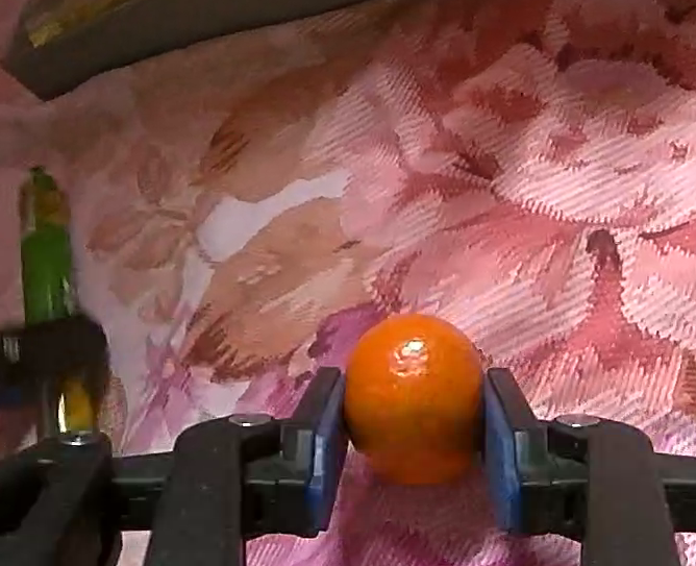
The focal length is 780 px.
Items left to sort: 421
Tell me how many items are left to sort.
There are 421 items left to sort.

What's the camera's distance to point 492,71 (m)? Return JSON.
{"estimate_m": 0.205}

Depth to point 595,453, please. [m] Return JSON.
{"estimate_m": 0.093}

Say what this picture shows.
A gripper with dark jaws holds a shiny, round orange object over a pink floral fabric.

Need depth of the small orange ball at 413,397 from the camera. [m] Return JSON.
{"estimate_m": 0.127}

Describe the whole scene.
A round orange object sits between the two dark jaws of a gripper, above a fabric with a large floral pattern in pinks, reds and browns. A green item is partly hidden behind a dark part of the gripper on the left, and the edge of a dark object shows at the top left.

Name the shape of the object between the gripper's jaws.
Round, like a ball

Does point 210,77 lie beyond 0.6 metres of the camera? Return JSON.
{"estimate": false}

